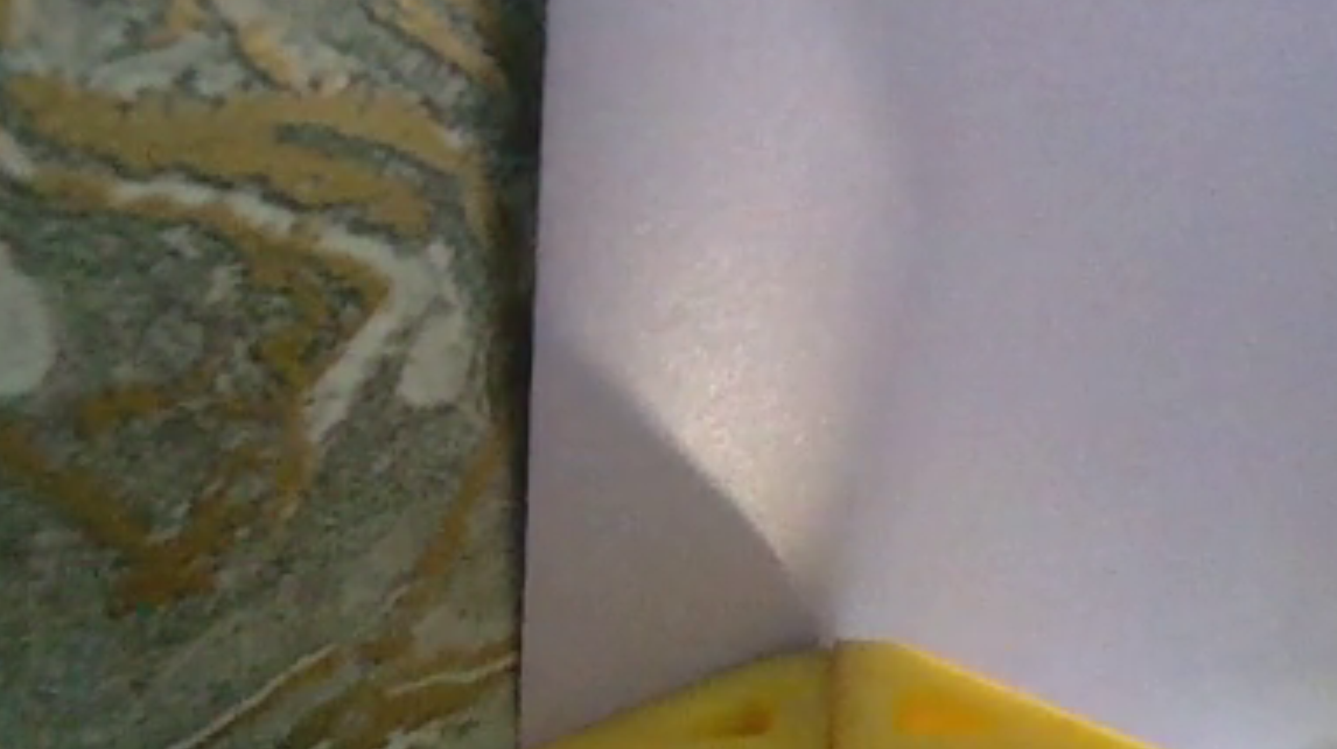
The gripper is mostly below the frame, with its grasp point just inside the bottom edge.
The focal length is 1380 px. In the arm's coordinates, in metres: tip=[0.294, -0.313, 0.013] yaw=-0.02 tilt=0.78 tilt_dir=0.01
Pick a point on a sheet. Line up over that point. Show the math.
Sheet: pixel (1062, 243)
Where the gripper would land: (806, 713)
Offset right in the picture ≈ 0.019 m
Offset up in the picture ≈ 0.030 m
Picture right, in the arm's axes = (cos(yaw), sin(yaw)) = (cos(-0.02), sin(-0.02)) = (1.000, -0.020)
Picture up, in the arm's axes = (-sin(yaw), cos(yaw)) = (0.020, 1.000)
Move = offset right × picture right + offset up × picture up = 0.019 × (1.000, -0.020) + 0.030 × (0.020, 1.000) = (0.020, 0.030) m
Target = tip + move = (0.294, -0.313) + (0.020, 0.030) = (0.314, -0.283) m
Distance to move = √(0.020² + 0.030²) = 0.036 m
Lined up to begin with (within 0.02 m)? 0.036 ≥ 0.02, so no
